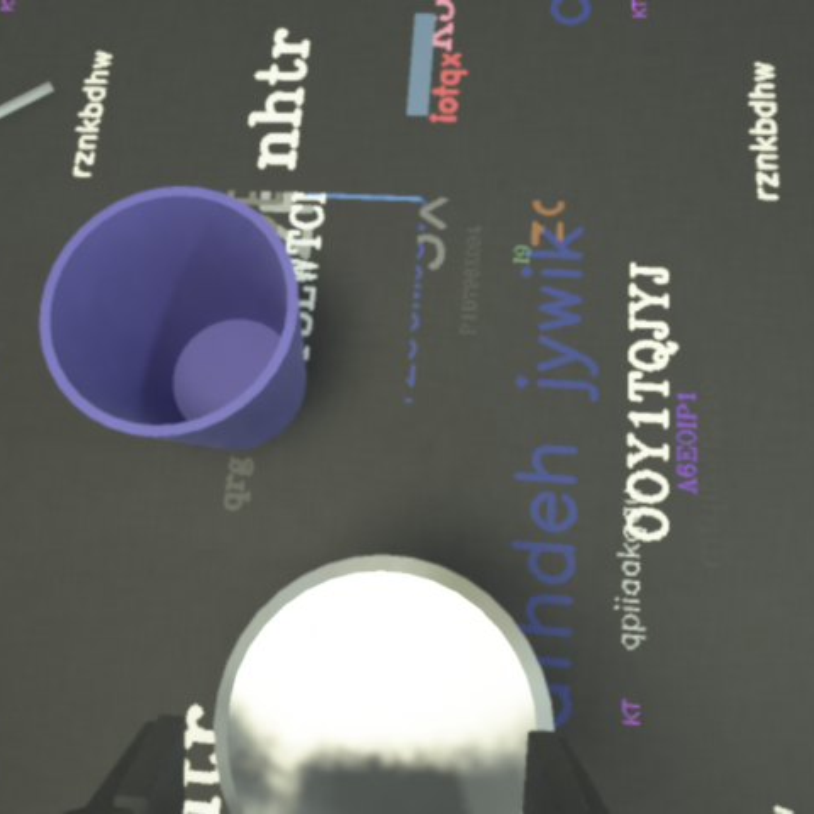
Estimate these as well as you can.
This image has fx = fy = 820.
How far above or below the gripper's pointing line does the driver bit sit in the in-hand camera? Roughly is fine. 176mm up.
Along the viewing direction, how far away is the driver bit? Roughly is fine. About 346mm.
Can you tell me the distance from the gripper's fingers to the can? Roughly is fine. About 27mm.
